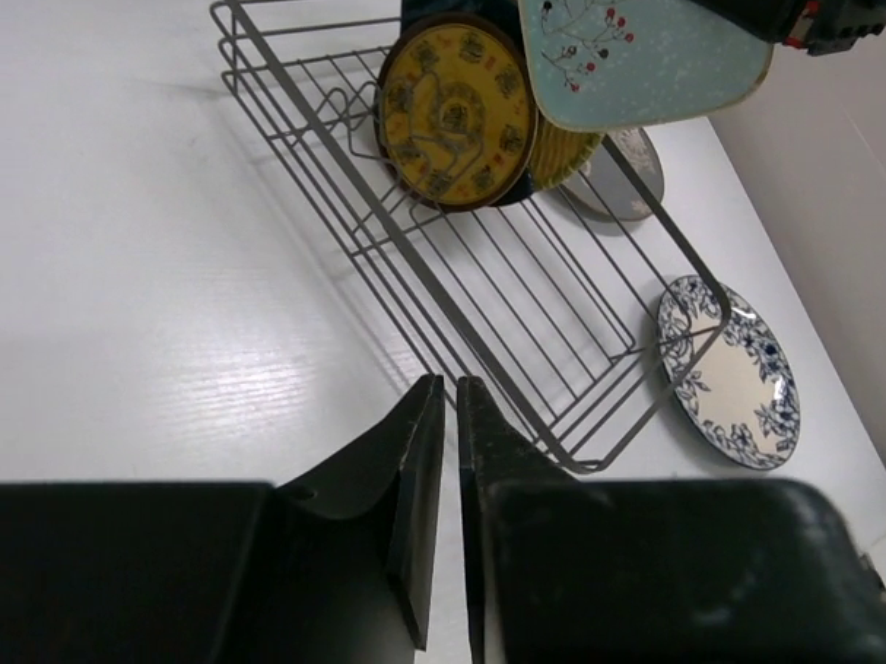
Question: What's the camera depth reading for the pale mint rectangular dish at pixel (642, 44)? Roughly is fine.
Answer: about 32 centimetres

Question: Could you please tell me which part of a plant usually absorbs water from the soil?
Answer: The roots.

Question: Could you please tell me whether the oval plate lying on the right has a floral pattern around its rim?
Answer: Yes, it does.

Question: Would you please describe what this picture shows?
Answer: A grey wire dish rack holding several patterned plates stands on a white surface, with other plates lying nearby and black gripper fingers in the foreground.

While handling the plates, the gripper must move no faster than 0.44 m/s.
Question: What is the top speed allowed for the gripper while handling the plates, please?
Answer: The gripper may move at up to 0.44 m/s.

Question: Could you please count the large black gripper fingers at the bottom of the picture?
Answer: Two fingers.

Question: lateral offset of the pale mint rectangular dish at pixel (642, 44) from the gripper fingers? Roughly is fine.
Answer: 10 centimetres right

